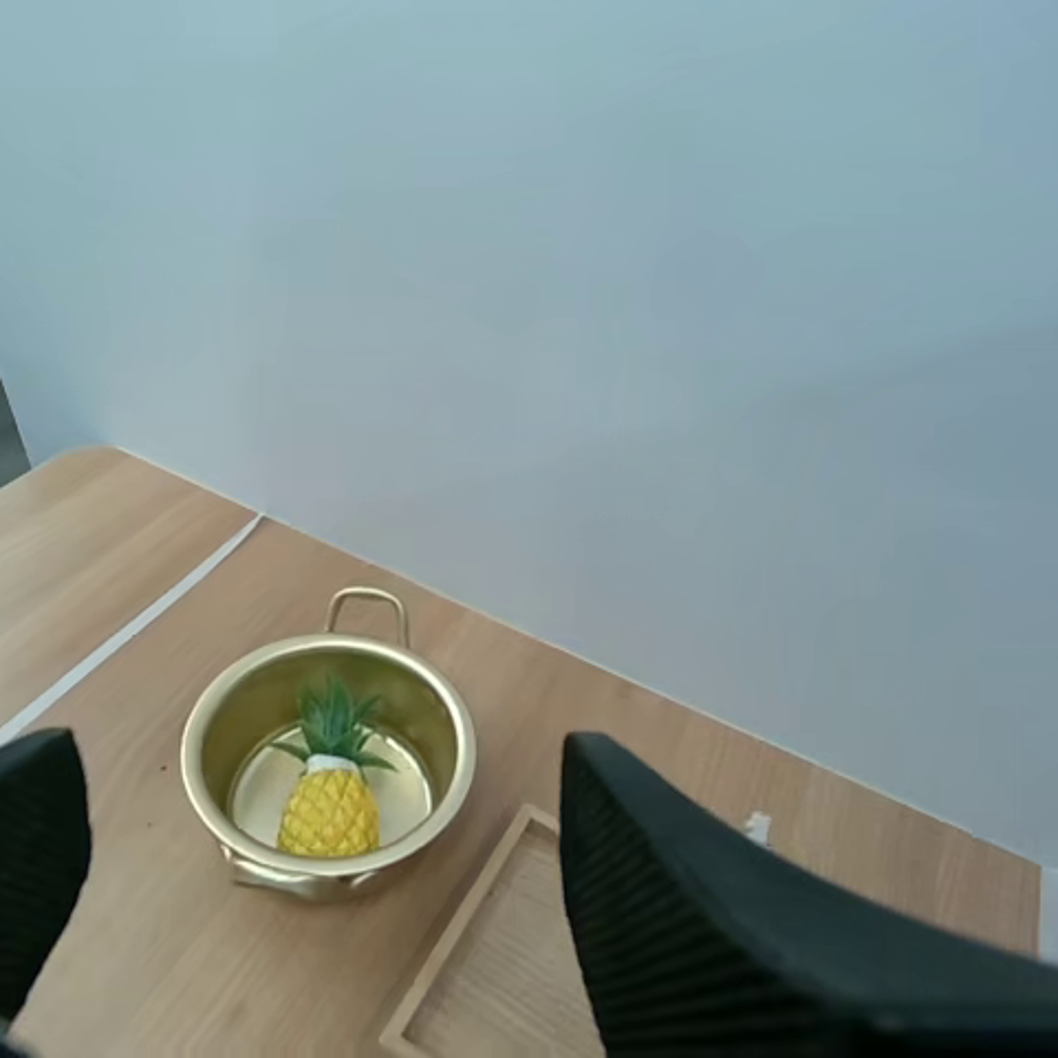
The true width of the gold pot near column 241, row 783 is 16 cm.
